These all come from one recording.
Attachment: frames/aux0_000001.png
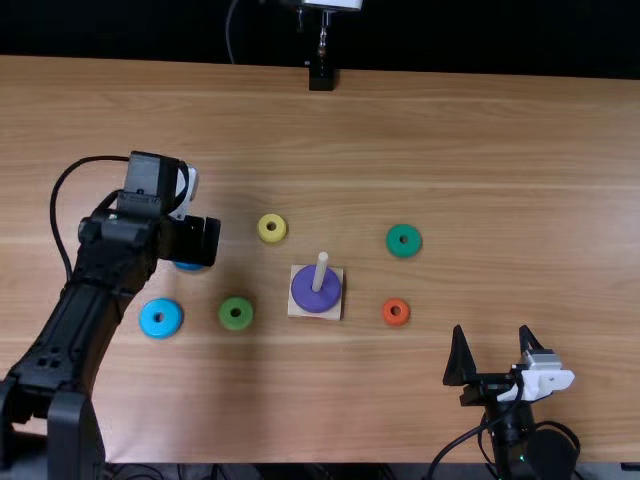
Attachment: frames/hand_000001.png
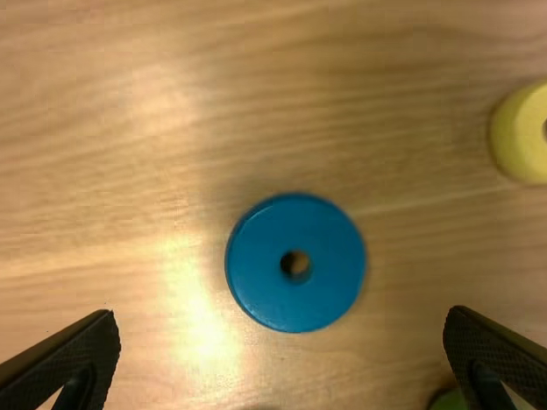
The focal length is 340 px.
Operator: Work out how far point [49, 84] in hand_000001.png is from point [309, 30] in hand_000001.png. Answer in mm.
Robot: 136 mm.
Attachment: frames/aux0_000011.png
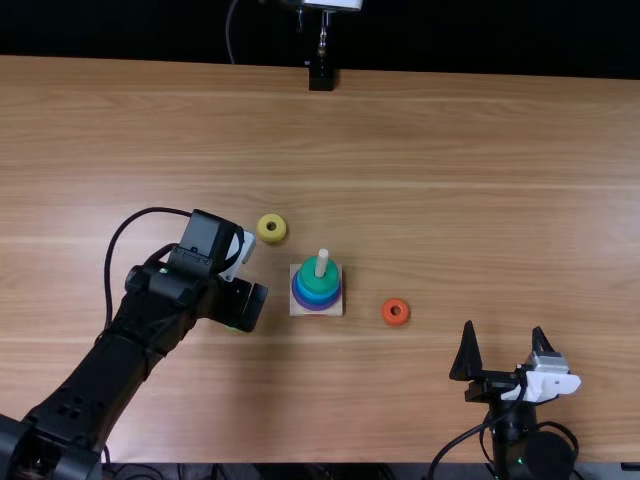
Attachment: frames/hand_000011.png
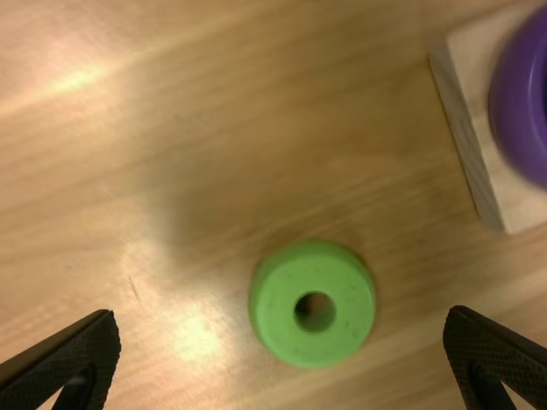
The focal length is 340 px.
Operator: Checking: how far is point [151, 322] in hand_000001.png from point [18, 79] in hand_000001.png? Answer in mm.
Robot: 143 mm.
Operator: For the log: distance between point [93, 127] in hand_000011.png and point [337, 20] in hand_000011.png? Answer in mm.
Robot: 110 mm.
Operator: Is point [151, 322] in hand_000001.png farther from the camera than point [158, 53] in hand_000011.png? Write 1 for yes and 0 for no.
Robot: 1
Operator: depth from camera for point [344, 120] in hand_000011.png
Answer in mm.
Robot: 147 mm.
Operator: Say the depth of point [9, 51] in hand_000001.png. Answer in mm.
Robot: 174 mm.
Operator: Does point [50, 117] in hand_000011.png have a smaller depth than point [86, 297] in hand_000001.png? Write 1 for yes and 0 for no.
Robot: 1
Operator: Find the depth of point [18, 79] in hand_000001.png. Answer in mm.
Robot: 174 mm.
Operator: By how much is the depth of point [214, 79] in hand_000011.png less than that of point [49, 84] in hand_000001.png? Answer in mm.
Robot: 33 mm.
